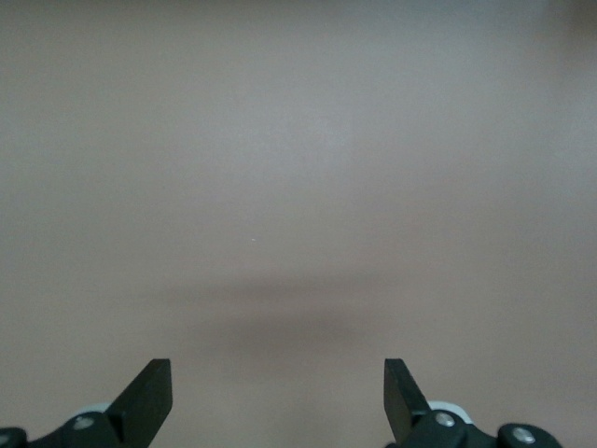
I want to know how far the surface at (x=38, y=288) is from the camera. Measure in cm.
Depth: 60 centimeters.
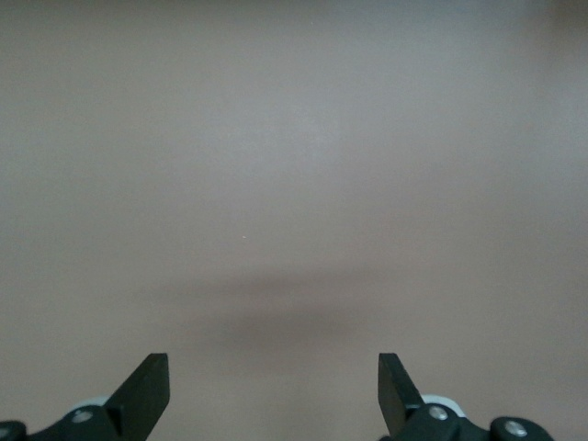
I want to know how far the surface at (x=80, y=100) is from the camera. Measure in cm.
Depth: 58 centimeters.
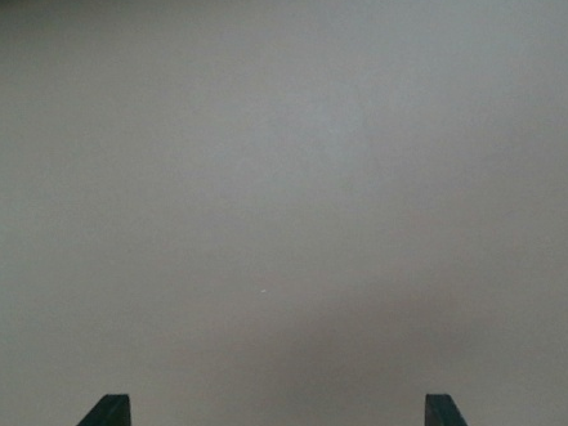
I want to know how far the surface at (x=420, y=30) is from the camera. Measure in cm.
Depth: 57 centimeters.
